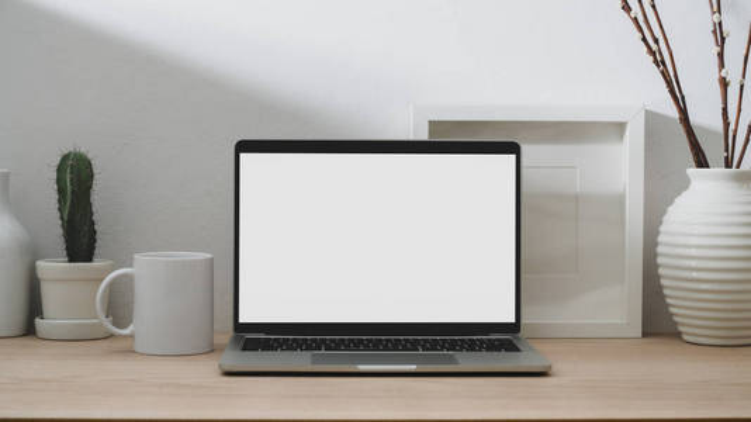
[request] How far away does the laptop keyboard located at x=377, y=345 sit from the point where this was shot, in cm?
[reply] 120.7 cm.
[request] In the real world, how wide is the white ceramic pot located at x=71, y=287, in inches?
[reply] 3.4 in.
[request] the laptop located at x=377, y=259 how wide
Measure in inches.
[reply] 11.5 in.
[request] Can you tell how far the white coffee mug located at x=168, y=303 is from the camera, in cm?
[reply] 120.3 cm.
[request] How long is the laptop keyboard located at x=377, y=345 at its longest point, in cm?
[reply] 27.8 cm.
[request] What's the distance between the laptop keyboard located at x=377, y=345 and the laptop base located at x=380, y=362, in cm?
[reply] 6.6 cm.
